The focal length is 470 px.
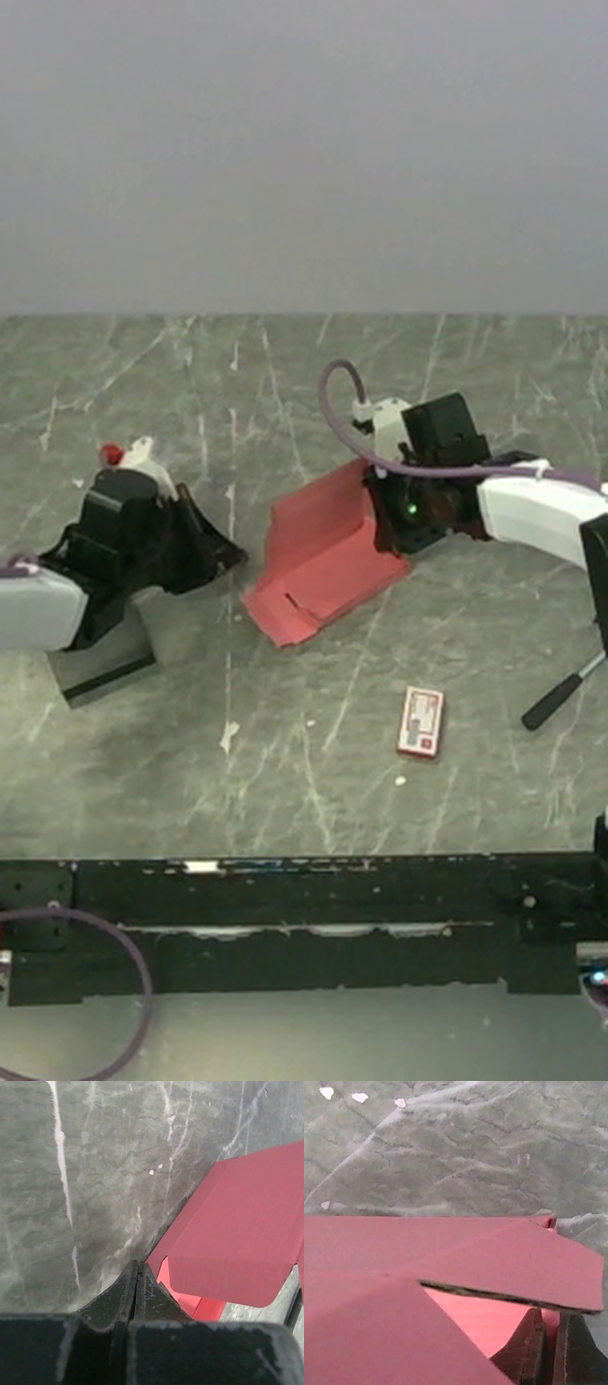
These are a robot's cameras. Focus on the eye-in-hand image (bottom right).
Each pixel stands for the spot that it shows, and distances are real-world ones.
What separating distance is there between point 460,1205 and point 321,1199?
0.156ft

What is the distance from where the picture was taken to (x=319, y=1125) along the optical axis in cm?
16.7

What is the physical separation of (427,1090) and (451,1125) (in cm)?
1.2

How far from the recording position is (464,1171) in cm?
15.2

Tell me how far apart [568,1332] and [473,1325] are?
0.051 metres

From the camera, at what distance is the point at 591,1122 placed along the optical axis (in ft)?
0.444

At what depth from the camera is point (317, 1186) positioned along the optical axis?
0.562 feet

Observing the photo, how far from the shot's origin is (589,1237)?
0.141 m

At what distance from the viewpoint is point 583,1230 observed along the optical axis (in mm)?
142

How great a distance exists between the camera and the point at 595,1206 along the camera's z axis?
139 mm

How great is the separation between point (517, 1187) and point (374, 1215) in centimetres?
4.9

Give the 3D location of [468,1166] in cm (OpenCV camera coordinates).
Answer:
(0.5, -2.0, 15.1)

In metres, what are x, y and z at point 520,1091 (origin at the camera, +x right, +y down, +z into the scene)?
(0.019, -0.042, 0.141)

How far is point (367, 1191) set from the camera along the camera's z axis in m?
0.165

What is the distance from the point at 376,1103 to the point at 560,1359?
3.99 inches

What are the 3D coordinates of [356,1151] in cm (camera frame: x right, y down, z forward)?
(-3.0, -2.6, 16.4)

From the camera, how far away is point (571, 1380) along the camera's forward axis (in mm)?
83
